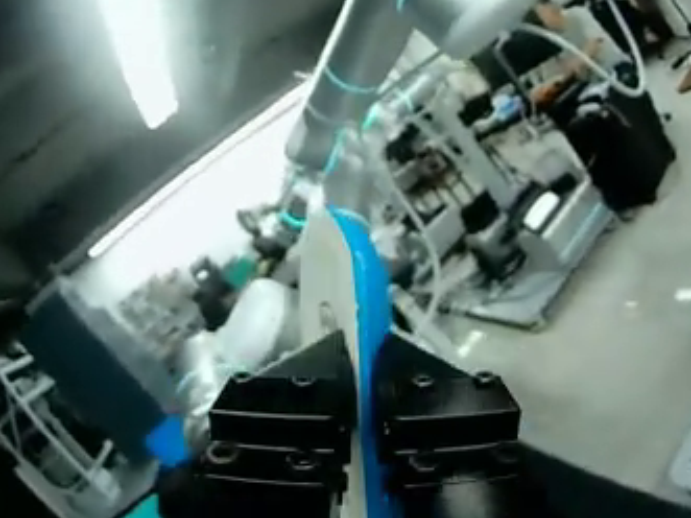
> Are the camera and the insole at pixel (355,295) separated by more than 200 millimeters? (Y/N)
N.
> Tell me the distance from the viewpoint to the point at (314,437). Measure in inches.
Approx. 3.3 inches.
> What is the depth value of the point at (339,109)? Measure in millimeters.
Approx. 597 millimeters.
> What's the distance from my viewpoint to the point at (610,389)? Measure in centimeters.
Approx. 121.4 centimeters.
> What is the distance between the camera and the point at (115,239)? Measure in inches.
Approx. 191.5 inches.
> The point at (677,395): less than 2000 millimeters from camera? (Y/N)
Y.
